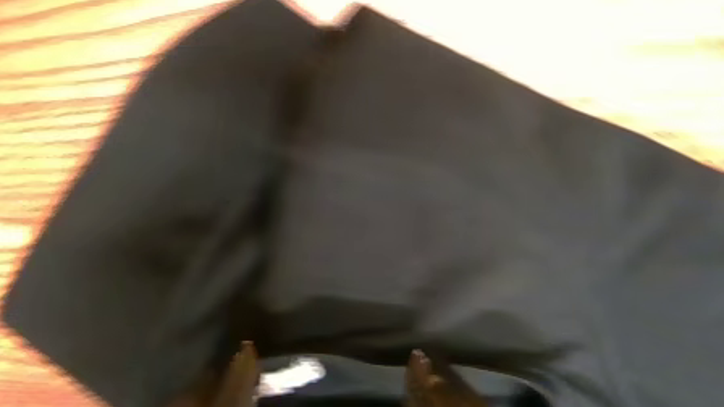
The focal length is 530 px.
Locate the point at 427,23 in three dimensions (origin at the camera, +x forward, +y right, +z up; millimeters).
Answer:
(211, 26, 73)

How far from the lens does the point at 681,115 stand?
229mm

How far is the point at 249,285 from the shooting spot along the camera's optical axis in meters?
0.198

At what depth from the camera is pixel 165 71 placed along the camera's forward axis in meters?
0.201

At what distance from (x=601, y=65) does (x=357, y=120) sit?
122mm

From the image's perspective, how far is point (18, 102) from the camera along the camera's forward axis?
19.6 centimetres

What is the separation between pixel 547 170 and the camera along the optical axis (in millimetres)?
184

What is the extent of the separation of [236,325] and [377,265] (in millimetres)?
59

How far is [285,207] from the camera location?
6.73 inches

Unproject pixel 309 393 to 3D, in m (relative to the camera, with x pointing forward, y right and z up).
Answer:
(0.199, -0.020, -0.071)

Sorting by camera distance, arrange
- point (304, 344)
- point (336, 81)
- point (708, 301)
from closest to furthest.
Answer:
point (336, 81), point (304, 344), point (708, 301)

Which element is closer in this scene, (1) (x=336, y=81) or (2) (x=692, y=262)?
(1) (x=336, y=81)

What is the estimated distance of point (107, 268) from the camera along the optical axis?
0.202 m

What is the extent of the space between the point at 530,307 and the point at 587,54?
108 mm

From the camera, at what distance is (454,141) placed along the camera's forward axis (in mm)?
170

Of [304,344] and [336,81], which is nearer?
[336,81]

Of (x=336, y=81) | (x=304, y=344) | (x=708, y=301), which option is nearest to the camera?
(x=336, y=81)

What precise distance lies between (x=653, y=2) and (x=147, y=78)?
0.210 meters

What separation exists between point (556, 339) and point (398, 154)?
10.3 centimetres

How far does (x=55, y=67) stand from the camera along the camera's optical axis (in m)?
0.196

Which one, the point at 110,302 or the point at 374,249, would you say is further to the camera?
the point at 110,302

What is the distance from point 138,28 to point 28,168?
7.1cm

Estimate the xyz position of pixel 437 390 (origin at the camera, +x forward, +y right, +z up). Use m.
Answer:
(0.076, 0.011, -0.027)
